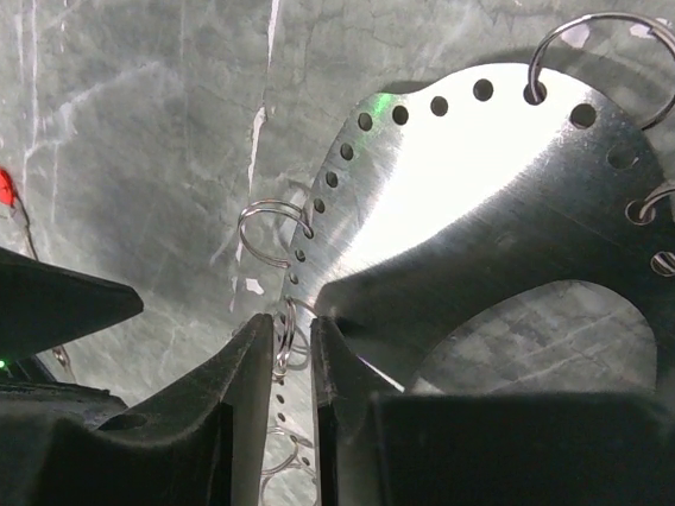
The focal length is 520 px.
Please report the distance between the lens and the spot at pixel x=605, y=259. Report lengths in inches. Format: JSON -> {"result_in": 3.9}
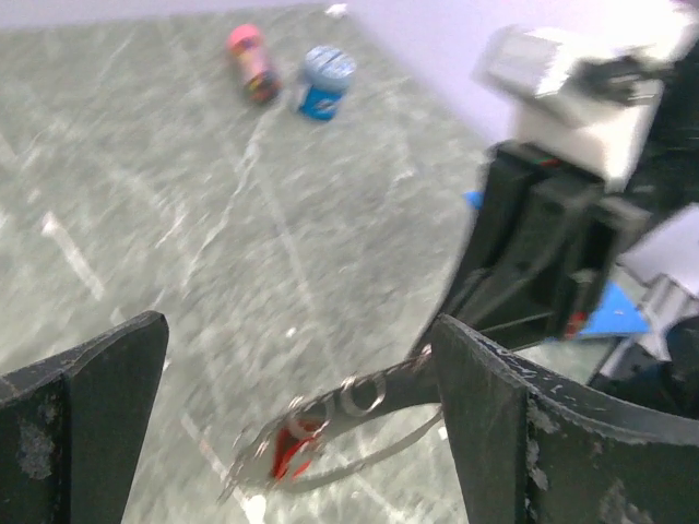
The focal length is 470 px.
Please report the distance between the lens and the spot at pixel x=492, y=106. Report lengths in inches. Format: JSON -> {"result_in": 30.5}
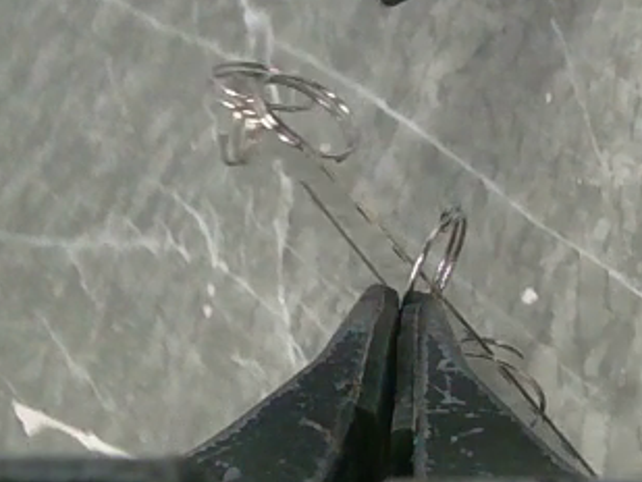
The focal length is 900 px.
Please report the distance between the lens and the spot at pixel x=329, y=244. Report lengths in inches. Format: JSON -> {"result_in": 15.9}
